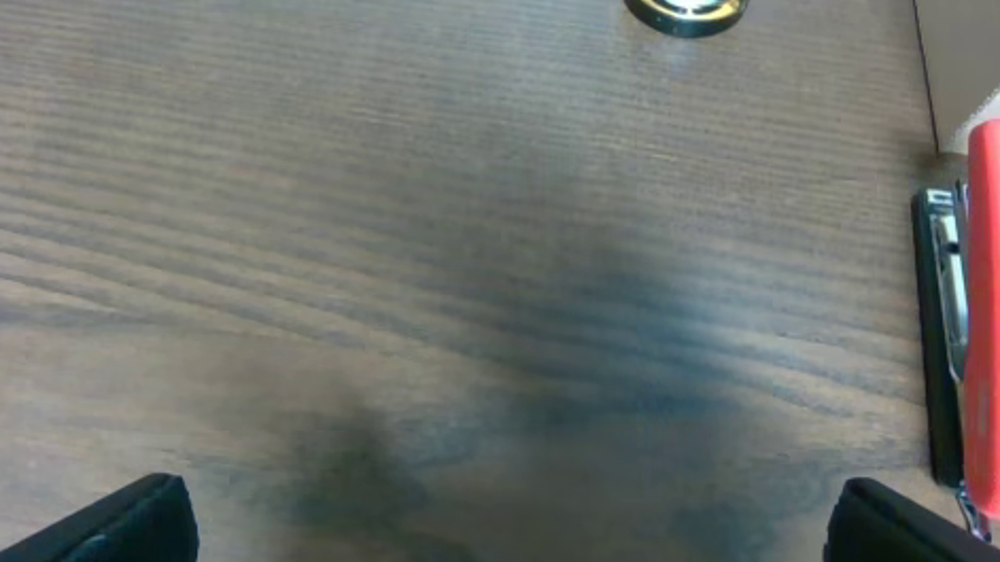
The straight-line distance between the gripper tips and the red stapler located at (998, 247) is 0.14 meters.
